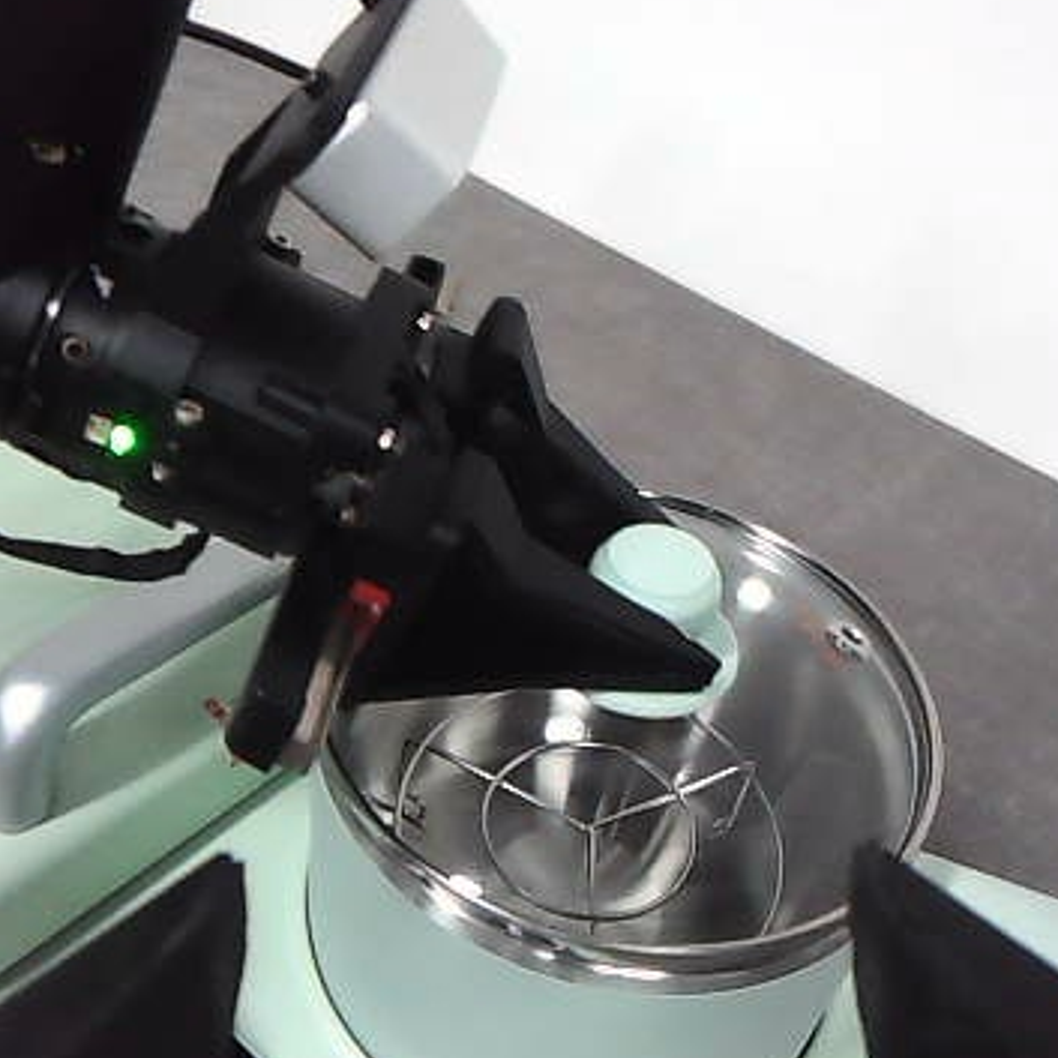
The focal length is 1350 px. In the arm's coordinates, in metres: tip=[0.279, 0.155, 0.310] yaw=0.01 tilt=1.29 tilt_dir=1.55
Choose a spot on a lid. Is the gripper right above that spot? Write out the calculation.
Lid: at (873, 642)
Where the gripper would land: below the image
Offset right in the image ~ 0.102 m
Offset up in the image ~ 0.195 m
Image right, in the arm's axes = (cos(yaw), sin(yaw)) = (cos(0.01), sin(0.01)) = (1.000, 0.010)
Image up, in the arm's axes = (-sin(yaw), cos(yaw)) = (-0.010, 1.000)
Move = offset right * image right + offset up * image up = 0.102 * (1.000, 0.010) + 0.195 * (-0.010, 1.000) = (0.100, 0.196) m
Goal = tip + move = (0.279, 0.155) + (0.100, 0.196) = (0.379, 0.351) m
Distance to move = sqrt(0.100**2 + 0.196**2) = 0.220 m
Lined up (within 0.02 m)? 0.220 >= 0.02, so no
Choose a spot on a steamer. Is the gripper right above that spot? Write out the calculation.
Steamer: at (523, 1008)
Where the gripper would land: below the image
Offset right in the image ~ 0.013 m
Offset up in the image ~ 0.099 m
Image right, in the arm's axes = (cos(yaw), sin(yaw)) = (cos(0.01), sin(0.01)) = (1.000, 0.010)
Image up, in the arm's axes = (-sin(yaw), cos(yaw)) = (-0.010, 1.000)
Move = offset right * image right + offset up * image up = 0.013 * (1.000, 0.010) + 0.099 * (-0.010, 1.000) = (0.012, 0.099) m
Goal = tip + move = (0.279, 0.155) + (0.012, 0.099) = (0.291, 0.254) m
Distance to move = sqrt(0.012**2 + 0.099**2) = 0.100 m
Lined up (within 0.02 m)? 0.100 >= 0.02, so no
